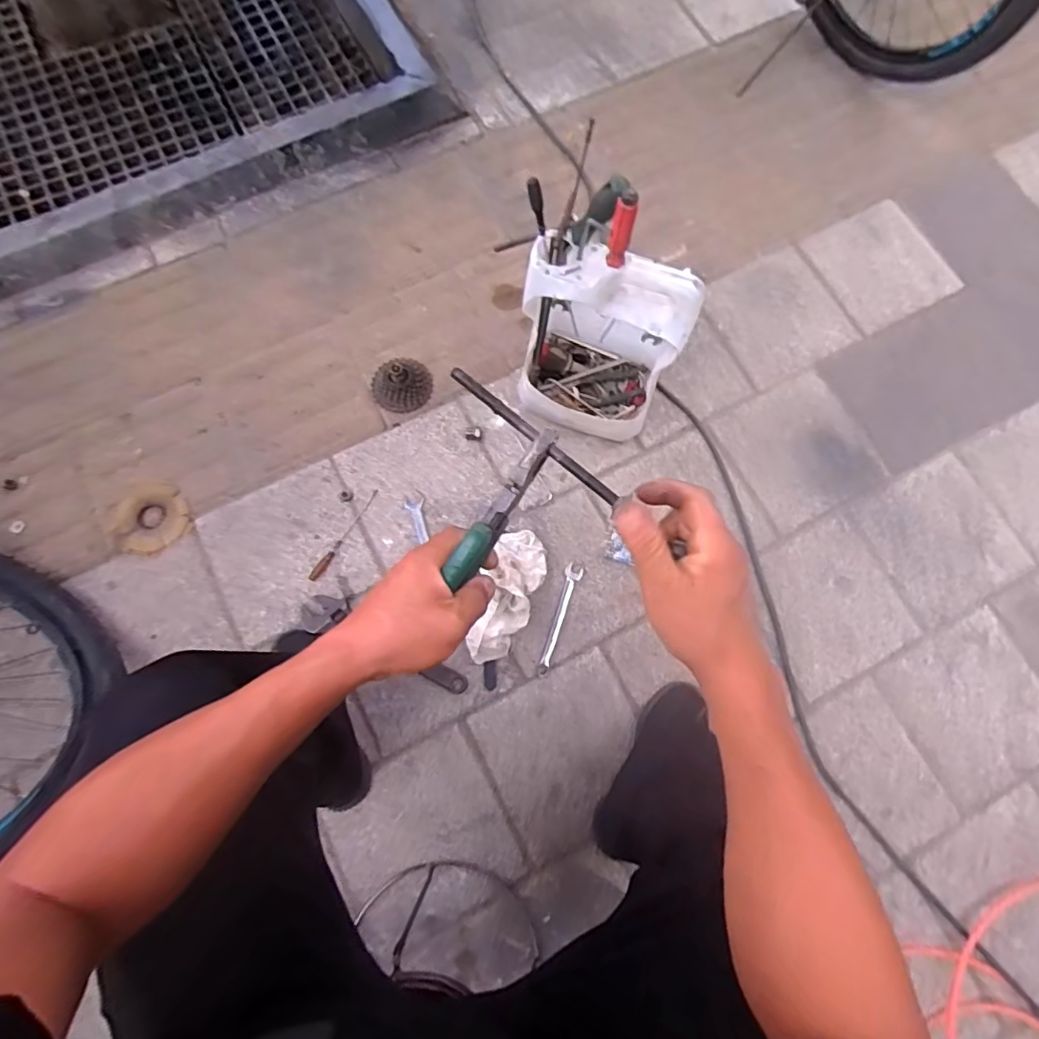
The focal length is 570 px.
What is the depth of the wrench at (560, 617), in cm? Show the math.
Edges: (578, 562), (537, 674)
Actual size parallel to the image plane ≈ 19.9 cm
Apparent size = √((578 − 537)² + (674 − 562)²) = 119 px
Depth = focal length × actual size / apparent size = 570 × 19.9 / 119 = 95.3 cm
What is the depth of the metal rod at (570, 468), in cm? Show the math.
Edges: (454, 368), (681, 552)
Actual size parallel to the image plane ≈ 22.1 cm
Apparent size = √((681 − 454)² + (552 − 368)²) = 292 px
Depth = focal length × actual size / apparent size = 570 × 22.1 / 292 = 43.1 cm
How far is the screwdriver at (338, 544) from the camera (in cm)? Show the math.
Edges: (379, 492), (310, 581)
Actual size parallel to the image plane ≈ 19.1 cm
Apparent size = √((379 − 310)² + (581 − 492)²) = 113 px
Depth = focal length × actual size / apparent size = 570 × 19.1 / 113 = 96.3 cm
